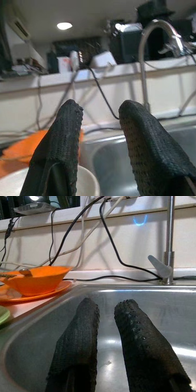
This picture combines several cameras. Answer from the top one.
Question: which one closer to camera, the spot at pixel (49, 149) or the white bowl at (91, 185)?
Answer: That's the spot at pixel (49, 149).

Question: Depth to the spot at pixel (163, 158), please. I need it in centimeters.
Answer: That's 5.9 centimeters.

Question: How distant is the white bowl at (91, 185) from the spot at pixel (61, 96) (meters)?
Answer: I get 0.415 meters.

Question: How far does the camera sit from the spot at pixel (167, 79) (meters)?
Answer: About 0.643 meters.

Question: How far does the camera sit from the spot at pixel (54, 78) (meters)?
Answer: 0.549 meters.

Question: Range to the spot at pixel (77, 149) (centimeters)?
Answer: Somewhere near 7.0 centimeters.

